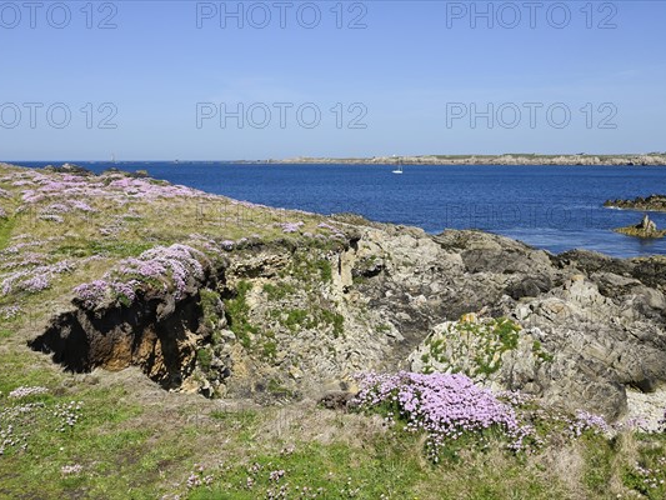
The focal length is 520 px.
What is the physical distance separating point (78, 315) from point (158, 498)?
42.4ft

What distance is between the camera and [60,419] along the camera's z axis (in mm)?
15835

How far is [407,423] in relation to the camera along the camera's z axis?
610 inches

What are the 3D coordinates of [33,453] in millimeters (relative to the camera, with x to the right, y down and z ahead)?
(-8440, 5716, 14474)

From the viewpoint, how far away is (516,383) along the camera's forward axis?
84.1 ft

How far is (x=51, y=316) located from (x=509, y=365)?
845 inches

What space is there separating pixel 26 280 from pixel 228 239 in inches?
588

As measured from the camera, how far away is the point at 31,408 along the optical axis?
16272 millimetres

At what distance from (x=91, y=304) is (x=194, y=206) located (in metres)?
23.6

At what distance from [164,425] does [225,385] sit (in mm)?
14654

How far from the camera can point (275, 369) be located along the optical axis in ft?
107

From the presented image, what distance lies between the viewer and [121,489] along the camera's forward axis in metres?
13.2

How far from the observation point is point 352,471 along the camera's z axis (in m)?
13.9

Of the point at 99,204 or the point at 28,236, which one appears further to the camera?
the point at 99,204

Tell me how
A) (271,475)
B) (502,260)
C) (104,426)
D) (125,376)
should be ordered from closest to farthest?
(271,475), (104,426), (125,376), (502,260)

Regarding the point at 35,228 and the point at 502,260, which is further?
the point at 502,260

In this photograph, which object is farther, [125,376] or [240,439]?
[125,376]

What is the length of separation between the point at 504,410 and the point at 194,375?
1895 centimetres

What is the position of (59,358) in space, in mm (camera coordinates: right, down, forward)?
(-11385, 4499, 21426)

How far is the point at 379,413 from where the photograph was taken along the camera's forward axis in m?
16.2

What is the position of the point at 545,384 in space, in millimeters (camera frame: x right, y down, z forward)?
(10356, 6559, 25797)

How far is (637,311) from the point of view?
1610 inches

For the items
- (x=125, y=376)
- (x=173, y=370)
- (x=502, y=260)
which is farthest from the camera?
(x=502, y=260)
